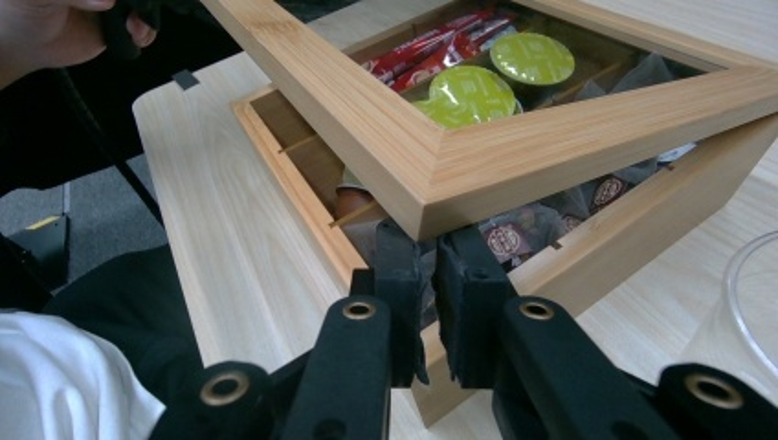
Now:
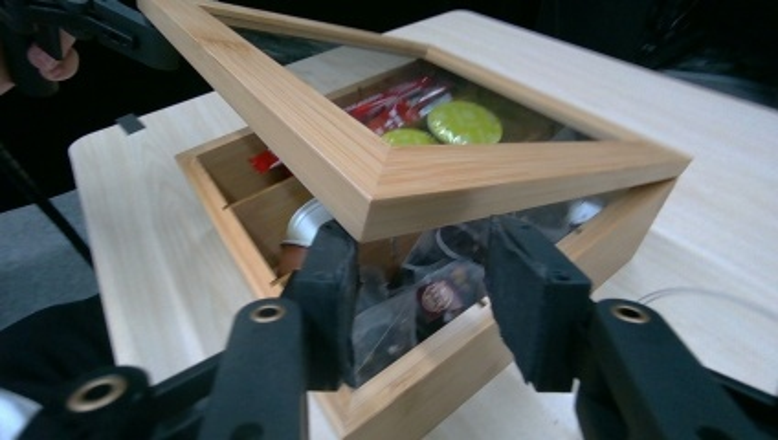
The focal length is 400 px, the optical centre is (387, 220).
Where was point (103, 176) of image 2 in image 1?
[164, 131]
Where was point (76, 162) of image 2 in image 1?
[139, 119]
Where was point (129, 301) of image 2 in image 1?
[194, 248]
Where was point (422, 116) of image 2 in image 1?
[484, 50]
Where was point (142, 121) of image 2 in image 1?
[196, 77]
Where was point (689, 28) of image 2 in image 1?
out of view
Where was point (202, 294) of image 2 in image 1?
[261, 241]
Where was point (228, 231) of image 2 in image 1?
[284, 175]
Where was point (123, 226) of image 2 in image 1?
[185, 178]
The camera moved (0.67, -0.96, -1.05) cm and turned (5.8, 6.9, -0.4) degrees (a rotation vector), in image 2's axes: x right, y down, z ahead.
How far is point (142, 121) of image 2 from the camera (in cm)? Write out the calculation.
In image 1: (196, 77)
Lens distortion: small
Corrected for the turn = (196, 77) rotated by (-5.8, -6.9, 0.4) degrees = (141, 112)
Disparity in y = 112 - 121 = -9 px, too small to triangulate
Estimated depth: about 46.2 cm
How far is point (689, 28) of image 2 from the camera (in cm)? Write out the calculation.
In image 1: out of view, so can't triangulate
Estimated depth: about 173.9 cm
